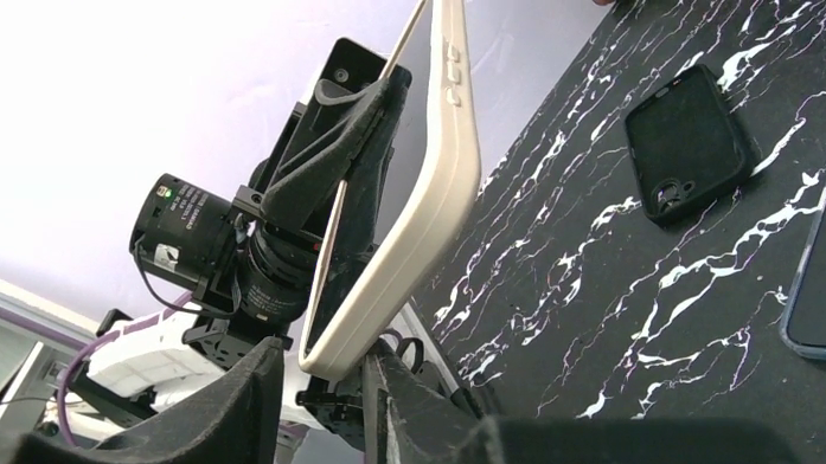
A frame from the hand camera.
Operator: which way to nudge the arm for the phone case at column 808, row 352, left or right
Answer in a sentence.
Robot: The phone case at column 808, row 352 lies to the gripper's right.
